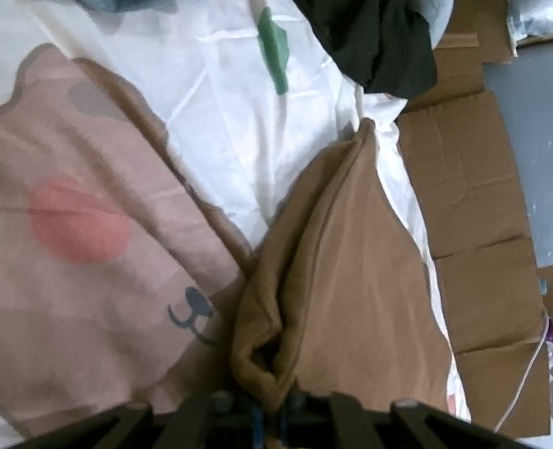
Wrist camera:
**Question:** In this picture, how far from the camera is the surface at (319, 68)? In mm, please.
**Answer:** 323mm

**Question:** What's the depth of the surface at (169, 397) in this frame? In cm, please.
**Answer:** 12.5cm

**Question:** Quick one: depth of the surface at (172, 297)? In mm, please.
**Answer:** 139mm

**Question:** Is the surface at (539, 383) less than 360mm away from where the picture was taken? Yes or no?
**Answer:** No

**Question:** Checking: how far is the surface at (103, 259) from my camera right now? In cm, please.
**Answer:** 12.0cm

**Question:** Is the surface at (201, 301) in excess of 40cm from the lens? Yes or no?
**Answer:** No

